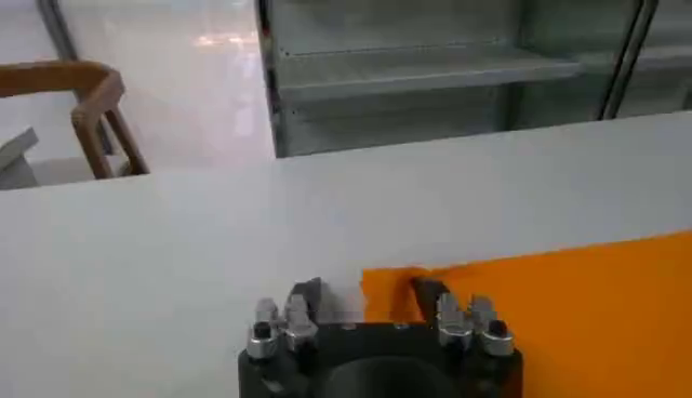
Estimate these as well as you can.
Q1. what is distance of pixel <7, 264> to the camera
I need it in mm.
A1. Measured from the camera, pixel <7, 264> is 261 millimetres away.

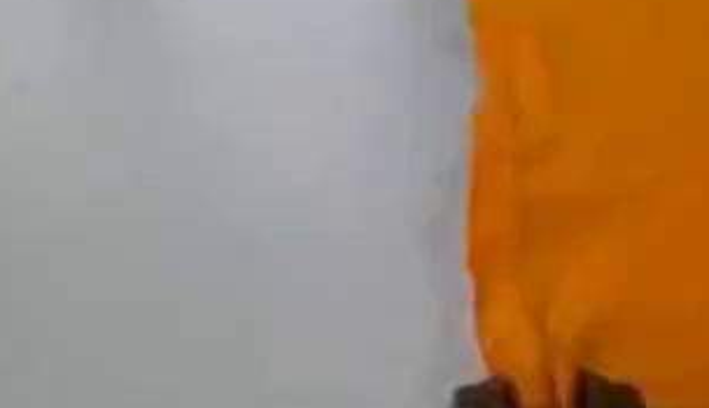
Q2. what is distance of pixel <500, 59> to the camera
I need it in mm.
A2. Measured from the camera, pixel <500, 59> is 391 millimetres away.

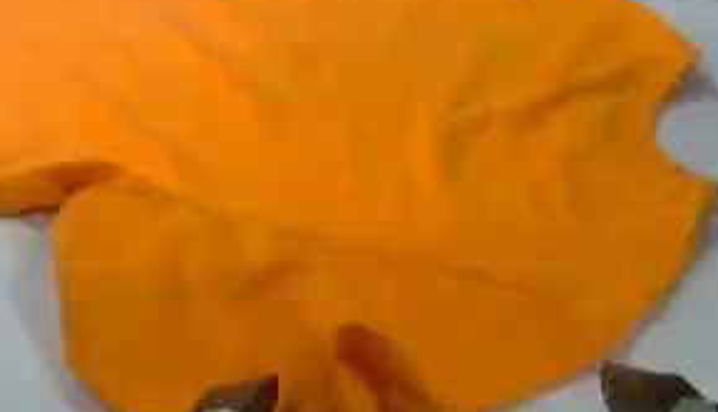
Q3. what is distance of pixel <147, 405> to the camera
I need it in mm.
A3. Measured from the camera, pixel <147, 405> is 245 millimetres away.

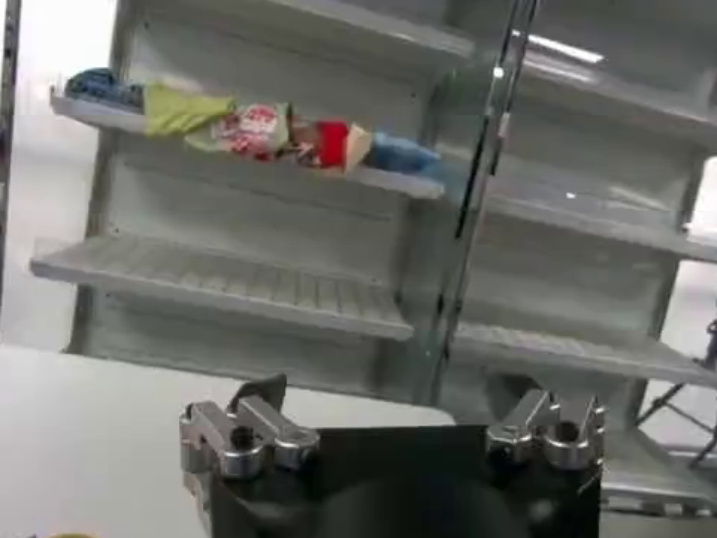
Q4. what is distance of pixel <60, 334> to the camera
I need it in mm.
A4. Measured from the camera, pixel <60, 334> is 1432 millimetres away.

